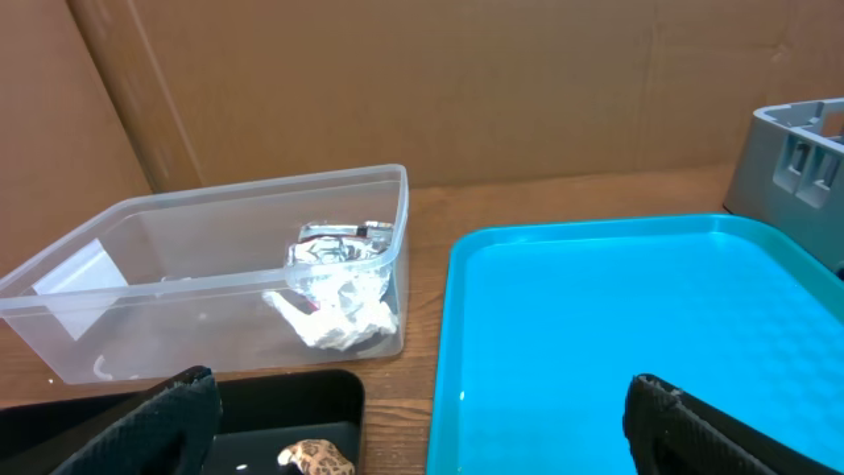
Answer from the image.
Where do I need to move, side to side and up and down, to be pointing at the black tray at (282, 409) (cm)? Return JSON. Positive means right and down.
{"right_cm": -9.3, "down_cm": 15.5}
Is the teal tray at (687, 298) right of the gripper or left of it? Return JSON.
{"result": "right"}
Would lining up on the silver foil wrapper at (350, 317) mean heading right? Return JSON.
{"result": false}
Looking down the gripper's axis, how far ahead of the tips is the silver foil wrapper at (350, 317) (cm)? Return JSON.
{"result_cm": 18.1}
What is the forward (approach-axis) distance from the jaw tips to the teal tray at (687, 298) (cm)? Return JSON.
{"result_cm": 21.8}
